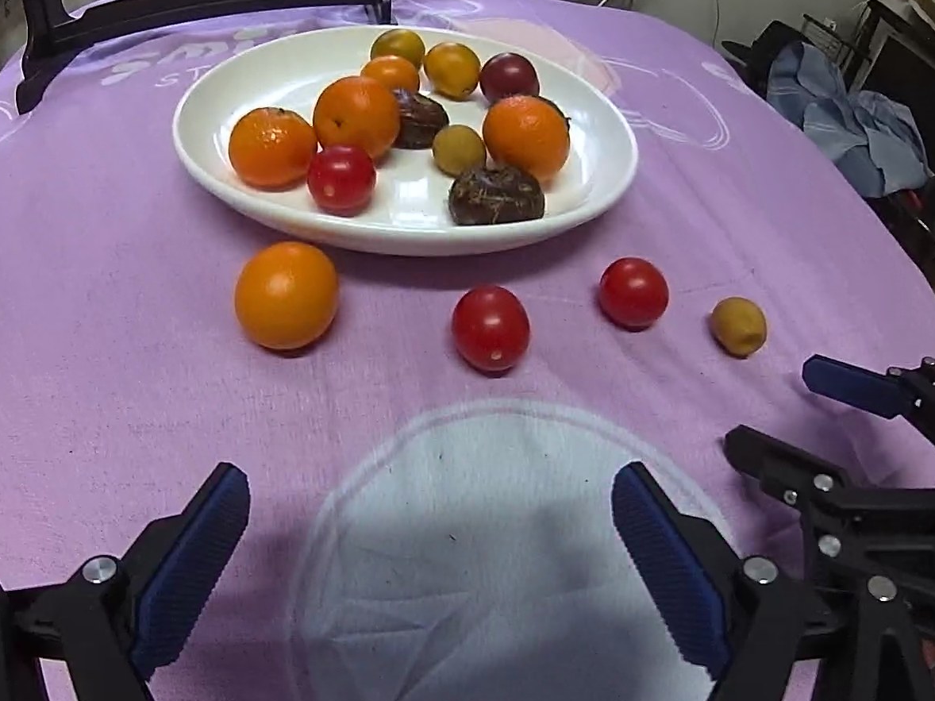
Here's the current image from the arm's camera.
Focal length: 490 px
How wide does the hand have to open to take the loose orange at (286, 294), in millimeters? 37 mm wide.
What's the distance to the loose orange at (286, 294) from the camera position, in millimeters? Looks like 156 mm.
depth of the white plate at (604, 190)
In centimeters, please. The white plate at (604, 190) sits about 21.0 cm away.
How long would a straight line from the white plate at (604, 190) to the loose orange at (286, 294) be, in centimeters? About 15.0 cm apart.
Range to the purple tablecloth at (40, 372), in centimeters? It's about 15.5 cm away.
